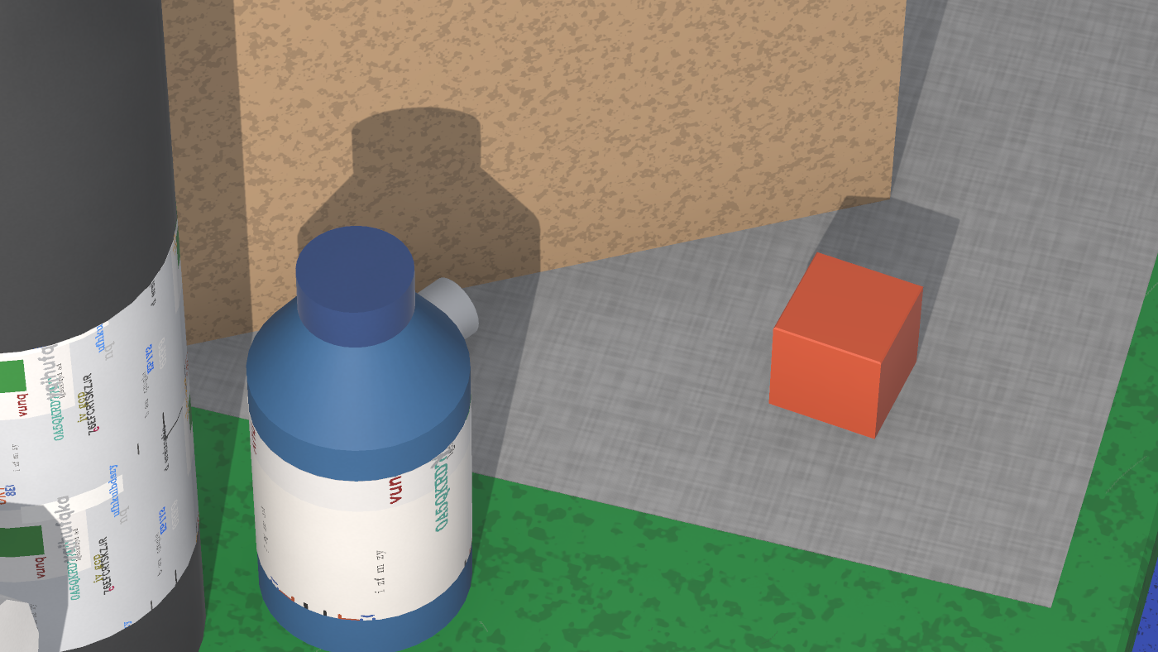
How far is the block @ (845, 345) from where the picture was taken?
A. 273 cm
B. 134 cm
Answer:
B
Estimate how far from the lens the bottle @ (361, 451) is.
A. 61 cm
B. 14 cm
C. 125 cm
D. 29 cm
Answer:
C
If you stretched a string from the bottle @ (361, 451) straight to the block @ (845, 345), how long would it be?
A. 37 cm
B. 16 cm
C. 25 cm
D. 11 cm
Answer:
B
If I'm looking through this camera, how far away is the spot at pixel (282, 266)?
A. 137 cm
B. 63 cm
C. 29 cm
Answer:
A
I want to know how far the spot at pixel (174, 451) is from the camera.
A. 502 cm
B. 124 cm
C. 315 cm
D. 198 cm
Answer:
B
I want to know how far the spot at pixel (621, 222) is from the camera.
A. 31 cm
B. 65 cm
C. 140 cm
Answer:
C
From where this photo was taken, how far away is the spot at pixel (811, 454)?
A. 86 cm
B. 136 cm
Answer:
B
